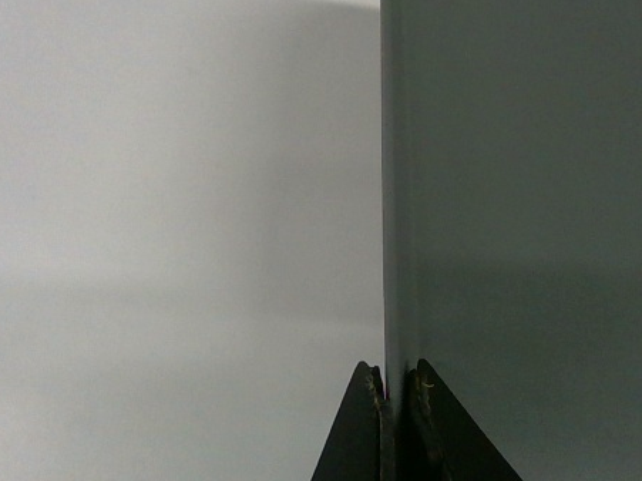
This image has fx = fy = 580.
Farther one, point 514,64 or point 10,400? point 10,400
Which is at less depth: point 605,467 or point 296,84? point 605,467
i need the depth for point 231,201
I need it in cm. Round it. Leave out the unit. 21
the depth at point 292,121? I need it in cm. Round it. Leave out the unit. 23
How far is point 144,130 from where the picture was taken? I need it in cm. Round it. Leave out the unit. 22
